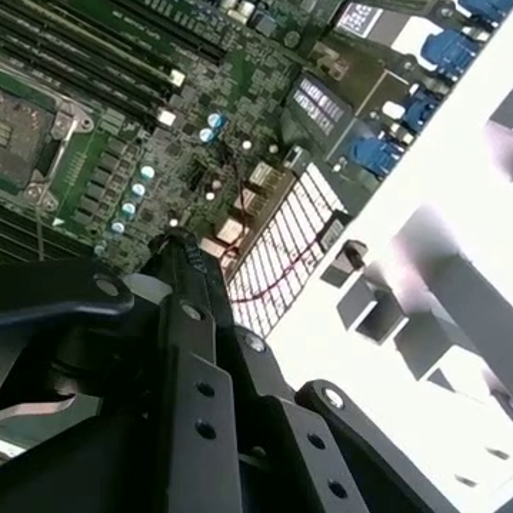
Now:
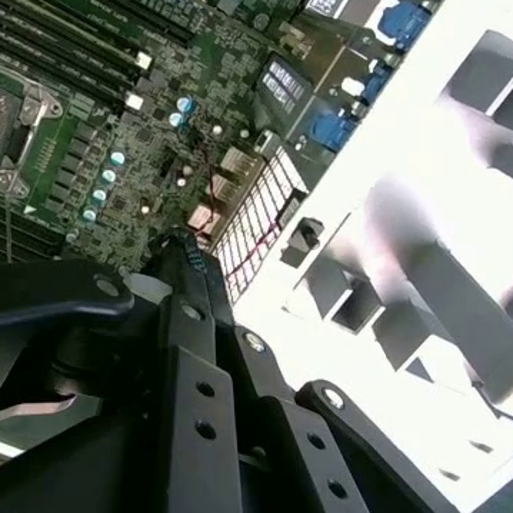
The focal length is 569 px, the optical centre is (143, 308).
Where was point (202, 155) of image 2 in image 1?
[231, 169]
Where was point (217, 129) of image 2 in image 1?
[247, 144]
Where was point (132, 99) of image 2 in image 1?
[164, 115]
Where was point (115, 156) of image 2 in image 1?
[144, 170]
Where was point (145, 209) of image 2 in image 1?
[173, 222]
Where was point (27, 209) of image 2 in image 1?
[56, 221]
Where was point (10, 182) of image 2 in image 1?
[40, 195]
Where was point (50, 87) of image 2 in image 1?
[82, 103]
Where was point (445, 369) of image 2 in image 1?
[465, 379]
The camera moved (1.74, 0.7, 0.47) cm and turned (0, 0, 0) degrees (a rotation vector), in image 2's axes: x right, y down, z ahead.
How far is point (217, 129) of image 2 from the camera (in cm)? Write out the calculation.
Match in image 1: (247, 144)
Lens distortion: small
Corrected for the turn = (247, 144) rotated by (0, 0, 0) degrees = (247, 144)
Shift in x = 247 - 217 = 30 px
Pixels from centre = 247 - 143 = 104 px
Depth = (focal length × move right - pixels from centre × move ahead) / shift = (569 × 1.74 - 104 × 0.47) / 30 = (990.06 - 48.88) / 30 = 941.18 / 30 = 31.4 cm
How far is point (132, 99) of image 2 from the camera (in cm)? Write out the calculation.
Match in image 1: (164, 115)
Lens distortion: small
Corrected for the turn = (164, 115) rotated by (0, 0, 0) degrees = (164, 115)
Shift in x = 164 - 132 = 32 px
Pixels from centre = 164 - 143 = 21 px
Depth = (focal length × move right - pixels from centre × move ahead) / shift = (569 × 1.74 - 21 × 0.47) / 32 = (990.06 - 9.87) / 32 = 980.19 / 32 = 30.6 cm
